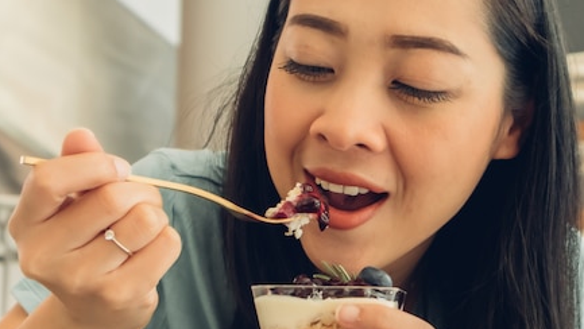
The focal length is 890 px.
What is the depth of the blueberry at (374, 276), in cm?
104.0
